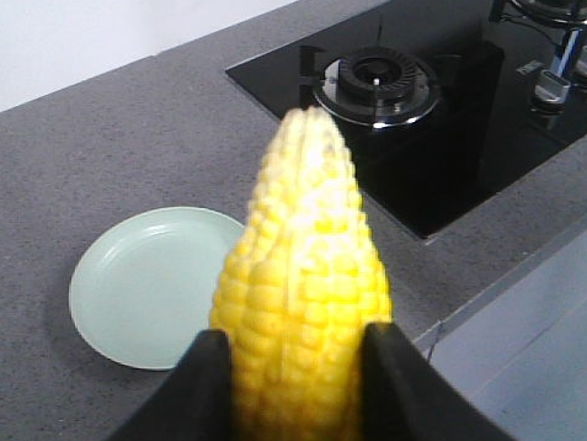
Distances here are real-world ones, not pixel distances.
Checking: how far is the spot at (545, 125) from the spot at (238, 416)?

around 31.1 inches

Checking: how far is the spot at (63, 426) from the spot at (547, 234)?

around 21.0 inches

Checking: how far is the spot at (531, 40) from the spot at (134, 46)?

around 23.7 inches

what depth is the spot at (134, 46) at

around 35.0 inches

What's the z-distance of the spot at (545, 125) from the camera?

around 31.6 inches

